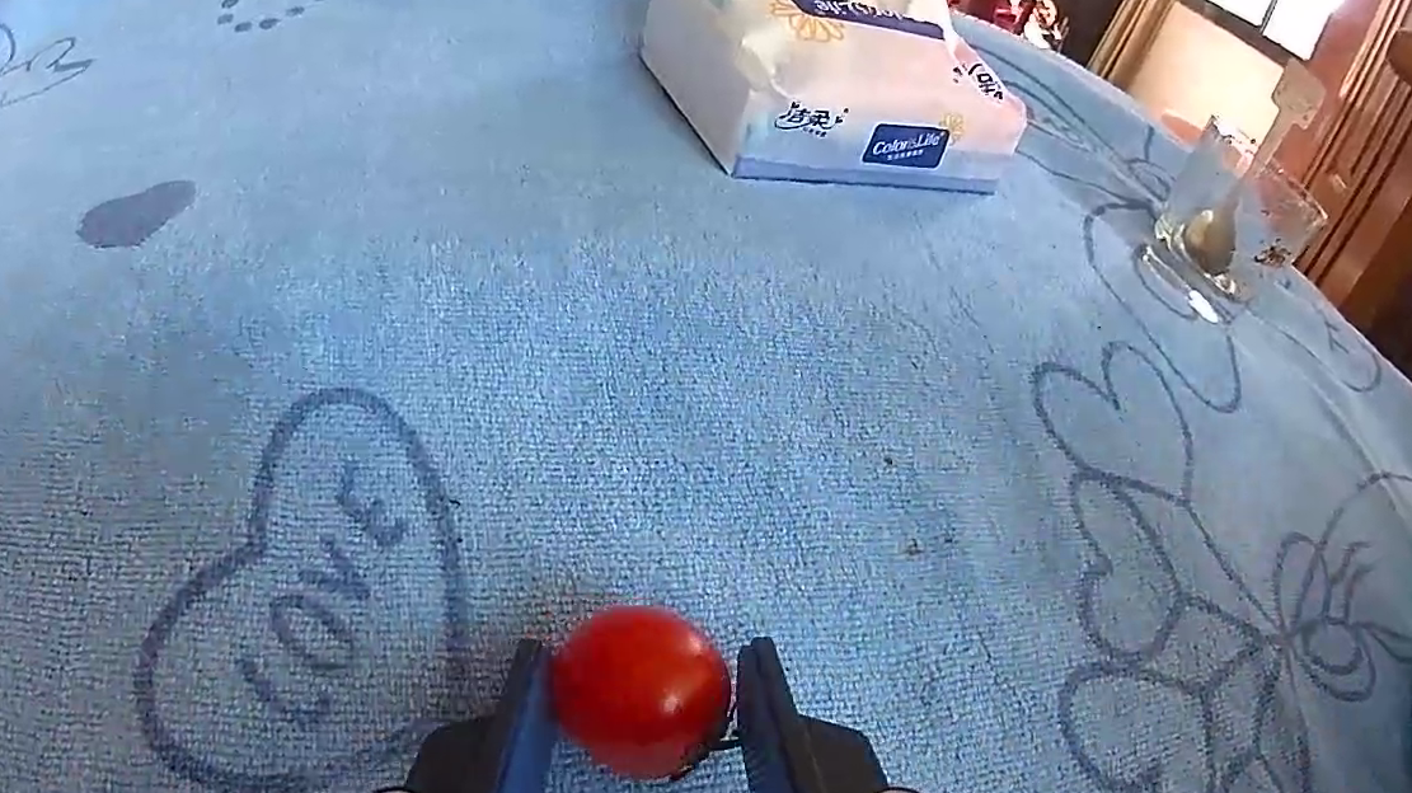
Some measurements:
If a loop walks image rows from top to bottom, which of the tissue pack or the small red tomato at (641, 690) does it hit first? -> the tissue pack
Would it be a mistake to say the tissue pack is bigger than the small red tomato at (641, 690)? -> no
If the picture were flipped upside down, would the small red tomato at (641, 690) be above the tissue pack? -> yes
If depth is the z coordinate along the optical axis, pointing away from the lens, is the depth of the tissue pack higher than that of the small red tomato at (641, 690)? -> yes
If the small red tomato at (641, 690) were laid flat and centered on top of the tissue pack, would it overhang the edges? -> no
